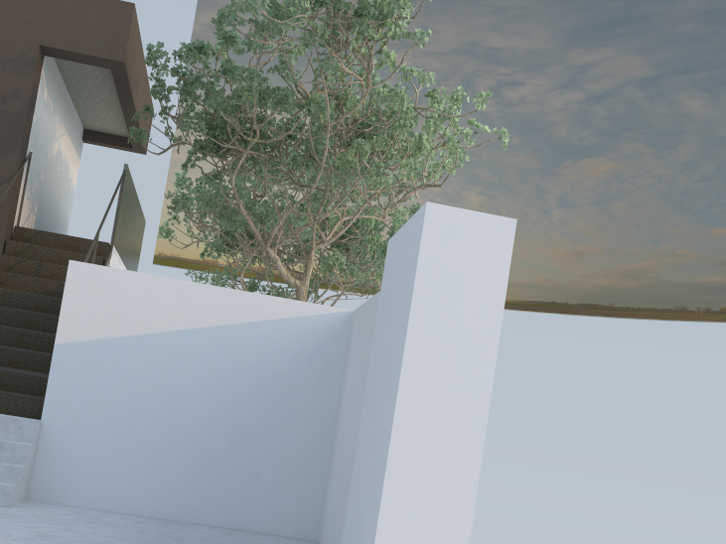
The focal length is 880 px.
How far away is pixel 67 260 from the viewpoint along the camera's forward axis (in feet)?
33.6

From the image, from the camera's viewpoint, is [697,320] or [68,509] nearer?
[68,509]

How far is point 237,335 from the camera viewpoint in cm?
830

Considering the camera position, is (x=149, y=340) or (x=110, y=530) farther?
(x=149, y=340)

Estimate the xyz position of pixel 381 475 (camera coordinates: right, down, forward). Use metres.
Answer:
(0.10, 1.03, 4.38)

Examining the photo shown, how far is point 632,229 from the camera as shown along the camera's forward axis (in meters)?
20.6

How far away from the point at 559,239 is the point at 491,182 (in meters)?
2.29

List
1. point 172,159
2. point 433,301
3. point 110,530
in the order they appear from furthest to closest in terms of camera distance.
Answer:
point 172,159, point 110,530, point 433,301

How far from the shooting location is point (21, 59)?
10524 mm

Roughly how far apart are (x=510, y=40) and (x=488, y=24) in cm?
74

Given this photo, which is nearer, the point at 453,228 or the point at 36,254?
the point at 453,228

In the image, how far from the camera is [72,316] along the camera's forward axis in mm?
8059

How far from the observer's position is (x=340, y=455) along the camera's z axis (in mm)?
7740

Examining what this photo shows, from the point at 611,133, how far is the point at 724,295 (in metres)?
4.79

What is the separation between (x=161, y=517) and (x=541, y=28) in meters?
18.1

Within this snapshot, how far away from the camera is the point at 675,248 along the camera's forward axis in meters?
20.0

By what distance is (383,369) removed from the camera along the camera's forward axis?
4.87 metres

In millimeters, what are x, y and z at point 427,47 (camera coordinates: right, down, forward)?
(1628, -5664, 23394)

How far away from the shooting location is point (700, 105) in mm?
20549

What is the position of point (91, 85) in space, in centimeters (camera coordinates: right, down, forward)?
(-366, -249, 1213)

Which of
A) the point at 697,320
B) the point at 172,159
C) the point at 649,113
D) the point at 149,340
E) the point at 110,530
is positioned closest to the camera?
the point at 110,530

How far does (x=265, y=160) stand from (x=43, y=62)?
2.90 metres

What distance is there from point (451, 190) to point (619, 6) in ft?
18.9
